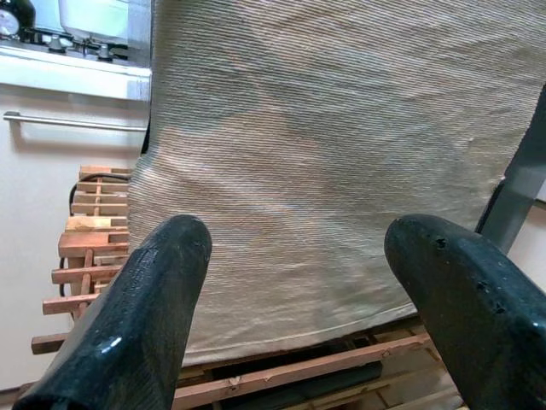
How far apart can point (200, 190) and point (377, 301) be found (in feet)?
0.630

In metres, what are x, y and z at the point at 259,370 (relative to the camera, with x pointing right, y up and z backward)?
(-0.011, -0.143, -0.292)

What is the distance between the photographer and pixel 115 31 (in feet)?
2.589

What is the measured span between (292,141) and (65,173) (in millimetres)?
542

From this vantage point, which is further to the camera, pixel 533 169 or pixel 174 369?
pixel 533 169

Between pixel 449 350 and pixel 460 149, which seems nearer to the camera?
pixel 449 350

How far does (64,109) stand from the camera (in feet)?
1.840

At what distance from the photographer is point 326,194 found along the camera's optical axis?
0.234m

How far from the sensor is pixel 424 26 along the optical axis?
0.213 metres

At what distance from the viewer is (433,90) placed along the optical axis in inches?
9.27

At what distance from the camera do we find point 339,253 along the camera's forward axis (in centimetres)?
26.0

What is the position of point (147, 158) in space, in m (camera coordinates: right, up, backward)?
(-0.074, 0.026, -0.203)

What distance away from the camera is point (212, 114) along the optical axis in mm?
190

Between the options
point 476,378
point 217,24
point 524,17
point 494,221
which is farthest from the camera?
point 494,221

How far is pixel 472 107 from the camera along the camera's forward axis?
0.845 ft

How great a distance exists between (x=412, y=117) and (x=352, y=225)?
86 millimetres

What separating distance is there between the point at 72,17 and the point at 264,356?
2.812 ft
